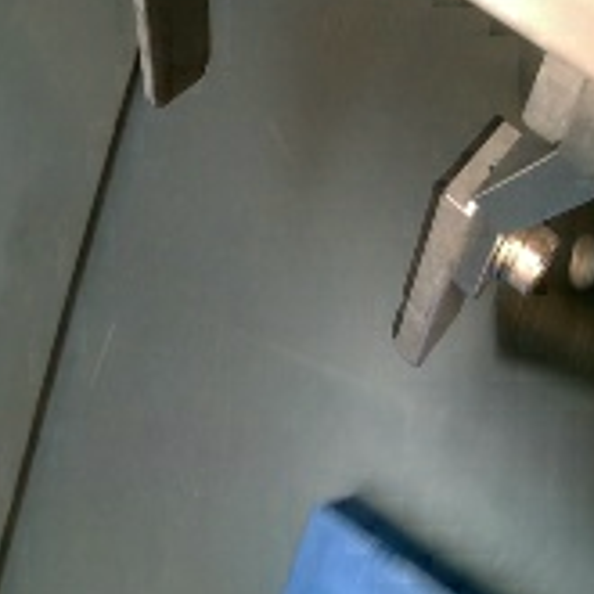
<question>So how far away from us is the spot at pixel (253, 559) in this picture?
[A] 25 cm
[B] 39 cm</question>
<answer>A</answer>
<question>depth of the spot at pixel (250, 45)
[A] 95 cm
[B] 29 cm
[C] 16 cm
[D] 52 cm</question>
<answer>B</answer>
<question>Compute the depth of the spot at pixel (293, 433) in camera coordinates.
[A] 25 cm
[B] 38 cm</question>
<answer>A</answer>
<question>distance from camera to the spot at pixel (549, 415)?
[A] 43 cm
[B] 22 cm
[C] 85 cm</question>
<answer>B</answer>
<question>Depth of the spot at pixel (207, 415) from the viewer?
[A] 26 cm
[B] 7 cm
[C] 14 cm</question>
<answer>A</answer>
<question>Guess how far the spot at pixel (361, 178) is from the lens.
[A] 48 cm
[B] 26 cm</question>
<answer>B</answer>
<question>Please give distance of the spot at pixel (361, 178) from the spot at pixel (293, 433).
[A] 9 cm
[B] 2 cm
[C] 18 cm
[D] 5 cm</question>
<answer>A</answer>
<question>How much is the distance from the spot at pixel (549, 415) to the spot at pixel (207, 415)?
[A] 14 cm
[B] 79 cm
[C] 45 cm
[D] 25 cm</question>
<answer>A</answer>
